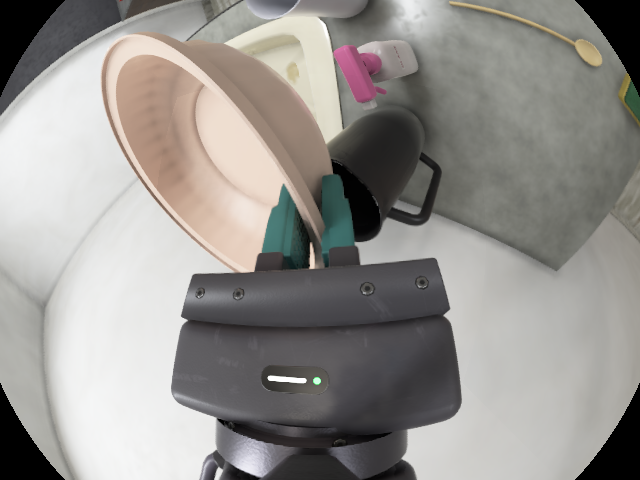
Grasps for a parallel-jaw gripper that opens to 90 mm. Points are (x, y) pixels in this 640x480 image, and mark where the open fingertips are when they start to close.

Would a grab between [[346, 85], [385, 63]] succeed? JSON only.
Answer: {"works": true}

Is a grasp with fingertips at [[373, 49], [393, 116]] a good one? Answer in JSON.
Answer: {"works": false, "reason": "slips"}

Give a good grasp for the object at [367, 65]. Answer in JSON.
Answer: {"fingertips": [[334, 59], [393, 81]]}

